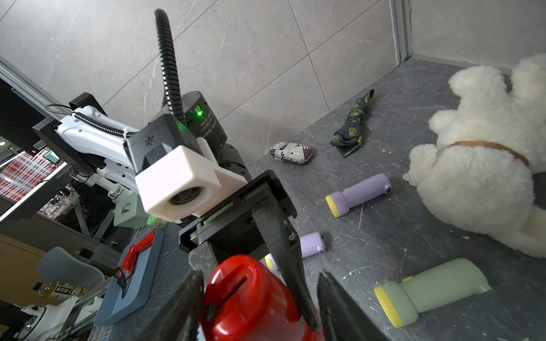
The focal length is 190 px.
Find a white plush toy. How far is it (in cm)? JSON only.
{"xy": [471, 174], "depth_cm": 23.8}
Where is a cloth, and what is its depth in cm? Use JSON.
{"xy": [345, 141], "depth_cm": 49.8}
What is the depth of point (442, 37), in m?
0.514
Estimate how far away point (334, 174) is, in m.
0.484
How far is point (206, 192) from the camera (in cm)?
10.4
